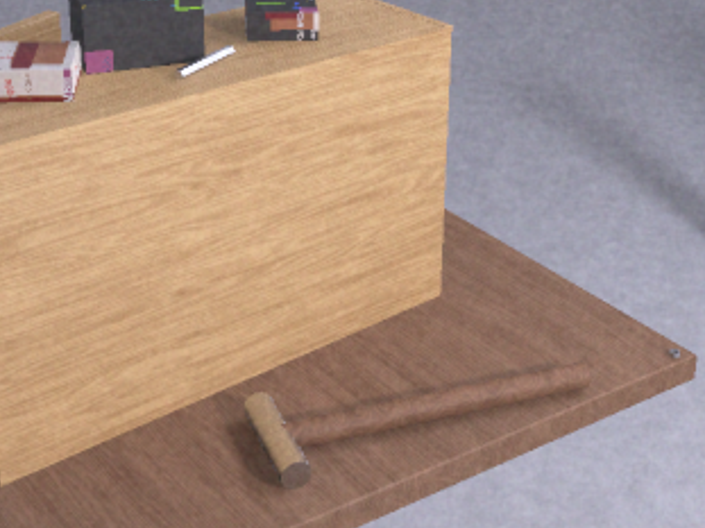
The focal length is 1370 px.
the hammer seen at (393, 415) camera depth:
1216 millimetres
camera depth of point (440, 526):
2478 millimetres
point (105, 307) ↔ the box seen at (137, 26) distance:
240 millimetres
point (62, 411) depth value:
1172 millimetres
the hammer seen at (393, 415)–point (187, 12) distance:
394 millimetres
point (105, 307) camera depth:
1162 millimetres
point (153, 44) camera distance:
1189 millimetres
